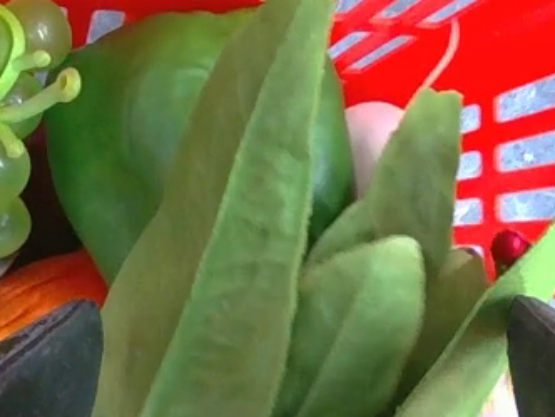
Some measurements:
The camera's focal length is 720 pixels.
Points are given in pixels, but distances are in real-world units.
Input: How far is point [386, 72] located from point [515, 188]?
Output: 0.060 metres.
Input: Give the depth of point [515, 188] relative to the camera.
Output: 0.208 metres.
Input: Let me know the depth of point [199, 59].
Output: 0.165 metres.
Input: How far off is the leafy vegetable at pixel [211, 320] from whoever took this picture?
Output: 0.128 metres.
Input: Point [300, 159] — depth?
Output: 0.130 metres.
Input: Estimate the camera's range to point [131, 134].
Output: 0.167 metres.
Input: dist the leafy vegetable at pixel [211, 320] to point [191, 14]?
Output: 0.082 metres.
